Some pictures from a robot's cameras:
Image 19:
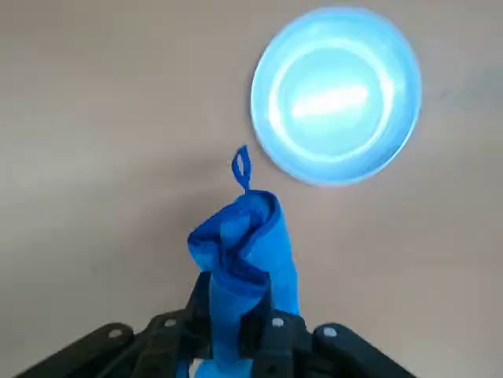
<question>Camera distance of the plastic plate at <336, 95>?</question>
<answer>36.4 centimeters</answer>
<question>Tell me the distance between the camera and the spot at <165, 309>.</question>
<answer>42.3 centimeters</answer>
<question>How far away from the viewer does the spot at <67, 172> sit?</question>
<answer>38.8 centimeters</answer>
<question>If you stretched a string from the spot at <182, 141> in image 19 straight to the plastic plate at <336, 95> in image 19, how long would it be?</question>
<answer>19.8 centimeters</answer>
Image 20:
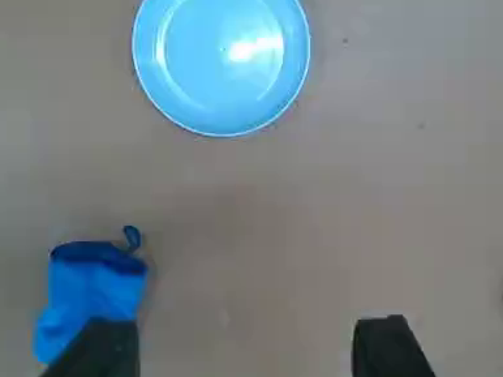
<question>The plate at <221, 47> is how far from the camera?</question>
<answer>57.2 centimeters</answer>
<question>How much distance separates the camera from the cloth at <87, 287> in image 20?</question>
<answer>60.7 centimeters</answer>
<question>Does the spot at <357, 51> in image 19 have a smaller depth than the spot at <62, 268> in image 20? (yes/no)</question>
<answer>yes</answer>
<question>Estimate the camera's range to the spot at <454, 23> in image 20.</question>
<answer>56.3 centimeters</answer>
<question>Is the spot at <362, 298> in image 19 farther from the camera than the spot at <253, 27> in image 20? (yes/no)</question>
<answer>no</answer>
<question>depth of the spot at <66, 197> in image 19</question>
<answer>39.5 centimeters</answer>
